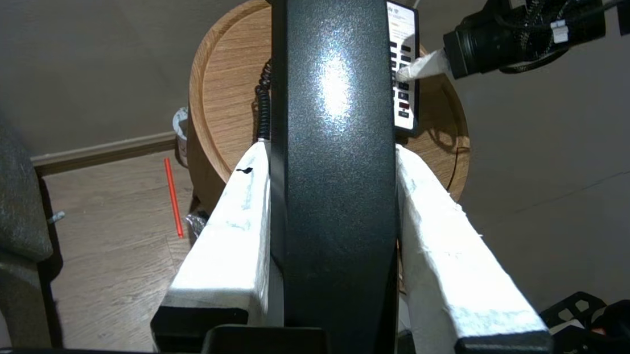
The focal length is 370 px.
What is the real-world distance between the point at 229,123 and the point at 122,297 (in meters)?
0.667

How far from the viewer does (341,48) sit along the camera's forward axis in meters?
0.104

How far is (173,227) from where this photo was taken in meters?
0.986

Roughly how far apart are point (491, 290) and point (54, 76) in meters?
0.801

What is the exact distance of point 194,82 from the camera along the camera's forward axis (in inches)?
17.88

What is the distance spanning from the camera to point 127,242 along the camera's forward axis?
93.2 centimetres

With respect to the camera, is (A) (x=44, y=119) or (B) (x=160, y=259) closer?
(A) (x=44, y=119)

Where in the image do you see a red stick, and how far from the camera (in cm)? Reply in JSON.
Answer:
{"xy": [173, 196], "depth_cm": 102.3}

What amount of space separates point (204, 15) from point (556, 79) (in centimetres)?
79.0

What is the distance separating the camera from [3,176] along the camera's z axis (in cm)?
59.0

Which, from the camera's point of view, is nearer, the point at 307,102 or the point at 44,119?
the point at 307,102

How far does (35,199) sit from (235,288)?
0.881 metres

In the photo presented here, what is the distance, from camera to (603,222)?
0.876 metres

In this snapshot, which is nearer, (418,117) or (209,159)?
(209,159)

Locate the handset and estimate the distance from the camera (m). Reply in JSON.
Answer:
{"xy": [332, 134], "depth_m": 0.097}

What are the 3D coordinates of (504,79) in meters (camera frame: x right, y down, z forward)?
(0.495, -0.256, 0.994)

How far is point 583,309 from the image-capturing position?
69.1cm

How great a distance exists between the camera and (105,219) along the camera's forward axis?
945 mm

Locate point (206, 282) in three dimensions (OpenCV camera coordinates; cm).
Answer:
(-1.9, 1.9, 6.5)
